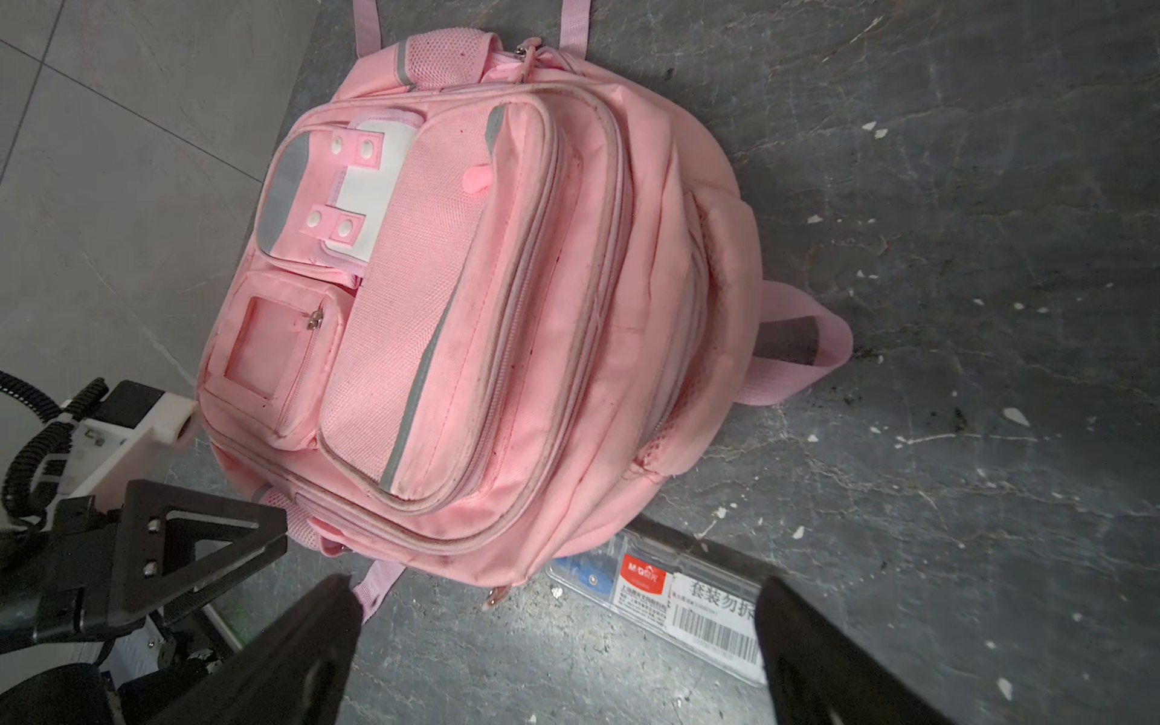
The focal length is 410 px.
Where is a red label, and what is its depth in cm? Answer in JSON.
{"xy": [642, 575], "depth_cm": 23.3}
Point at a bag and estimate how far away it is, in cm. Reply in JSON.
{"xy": [501, 298], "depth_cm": 18.2}
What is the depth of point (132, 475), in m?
0.256
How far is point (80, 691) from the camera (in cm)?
30.8
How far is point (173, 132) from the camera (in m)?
0.507
